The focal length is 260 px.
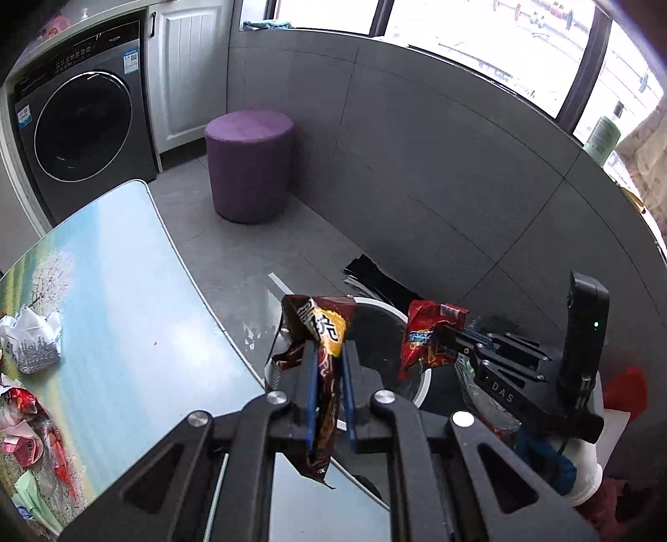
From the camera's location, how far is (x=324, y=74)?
601 millimetres

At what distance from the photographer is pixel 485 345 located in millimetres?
185

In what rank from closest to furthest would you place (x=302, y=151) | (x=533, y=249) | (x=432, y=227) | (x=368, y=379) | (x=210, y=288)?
(x=368, y=379) < (x=533, y=249) < (x=432, y=227) < (x=210, y=288) < (x=302, y=151)

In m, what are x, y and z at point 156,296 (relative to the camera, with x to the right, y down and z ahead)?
(-0.164, 0.015, 0.202)

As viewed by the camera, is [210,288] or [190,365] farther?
[210,288]

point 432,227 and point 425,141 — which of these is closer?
point 425,141

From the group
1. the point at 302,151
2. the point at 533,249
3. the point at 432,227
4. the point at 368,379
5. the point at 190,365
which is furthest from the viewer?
the point at 302,151

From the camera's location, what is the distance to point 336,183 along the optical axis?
0.846 meters

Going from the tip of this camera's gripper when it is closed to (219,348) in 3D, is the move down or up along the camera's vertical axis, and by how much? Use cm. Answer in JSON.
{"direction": "down", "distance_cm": 2.0}

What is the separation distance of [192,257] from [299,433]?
0.865 m

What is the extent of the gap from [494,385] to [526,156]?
516 millimetres

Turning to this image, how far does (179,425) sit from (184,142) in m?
1.402

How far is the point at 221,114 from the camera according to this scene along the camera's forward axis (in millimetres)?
1049

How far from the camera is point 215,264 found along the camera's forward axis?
78.9cm

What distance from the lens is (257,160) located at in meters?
0.704

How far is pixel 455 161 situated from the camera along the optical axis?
1.700 feet

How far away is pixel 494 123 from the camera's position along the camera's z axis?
391 millimetres

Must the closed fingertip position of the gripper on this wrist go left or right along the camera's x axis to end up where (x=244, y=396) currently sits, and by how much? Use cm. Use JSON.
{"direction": "left", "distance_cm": 6.5}

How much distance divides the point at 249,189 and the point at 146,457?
850 mm

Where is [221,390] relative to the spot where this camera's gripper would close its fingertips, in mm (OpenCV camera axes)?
(-84, 49, 42)

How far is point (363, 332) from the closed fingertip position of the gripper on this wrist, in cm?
42.1

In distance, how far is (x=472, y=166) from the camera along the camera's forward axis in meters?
0.493

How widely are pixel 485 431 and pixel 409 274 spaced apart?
2.661 ft

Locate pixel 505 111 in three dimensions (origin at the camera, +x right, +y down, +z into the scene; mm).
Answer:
(371, -358, 354)

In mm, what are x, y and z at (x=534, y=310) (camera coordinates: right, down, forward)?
(566, 82, 539)

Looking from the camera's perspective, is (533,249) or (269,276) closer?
(533,249)

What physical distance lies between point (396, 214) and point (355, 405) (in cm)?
73.3
